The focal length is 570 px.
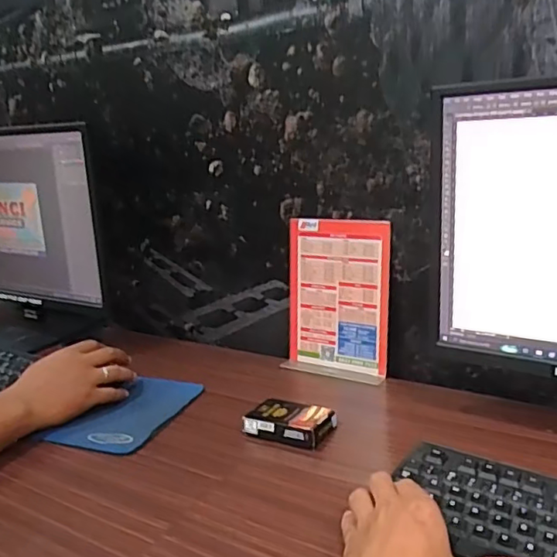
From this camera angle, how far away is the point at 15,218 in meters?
0.968

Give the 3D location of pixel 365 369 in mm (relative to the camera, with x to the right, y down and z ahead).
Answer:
(121, 127, 792)

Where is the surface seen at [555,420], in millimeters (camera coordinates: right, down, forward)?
(316, 162, 648)

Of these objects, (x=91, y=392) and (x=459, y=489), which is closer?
(x=459, y=489)

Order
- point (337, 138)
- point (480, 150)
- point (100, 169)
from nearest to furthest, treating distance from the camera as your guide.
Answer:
point (480, 150) → point (337, 138) → point (100, 169)

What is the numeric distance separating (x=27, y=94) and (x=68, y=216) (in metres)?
0.356

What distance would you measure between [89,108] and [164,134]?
0.542 feet

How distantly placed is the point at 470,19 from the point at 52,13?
2.375 feet

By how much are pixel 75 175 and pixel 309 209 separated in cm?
35.6

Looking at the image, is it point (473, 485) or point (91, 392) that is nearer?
point (473, 485)

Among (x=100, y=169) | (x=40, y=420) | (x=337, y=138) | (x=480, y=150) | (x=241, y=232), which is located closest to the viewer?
(x=480, y=150)

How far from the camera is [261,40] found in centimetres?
78.3

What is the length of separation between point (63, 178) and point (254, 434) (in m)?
0.498

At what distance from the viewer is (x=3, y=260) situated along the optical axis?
40.25 inches

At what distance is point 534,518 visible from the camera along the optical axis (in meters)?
0.458

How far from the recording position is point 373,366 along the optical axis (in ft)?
2.566

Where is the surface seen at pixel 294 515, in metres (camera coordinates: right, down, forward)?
(0.014, 0.215, 0.515)

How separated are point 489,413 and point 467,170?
29.3 centimetres

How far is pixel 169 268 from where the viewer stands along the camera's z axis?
3.237ft

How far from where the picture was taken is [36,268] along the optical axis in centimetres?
96.6

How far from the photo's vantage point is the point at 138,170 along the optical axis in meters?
0.978

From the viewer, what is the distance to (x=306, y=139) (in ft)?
2.565

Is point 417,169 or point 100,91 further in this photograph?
point 100,91
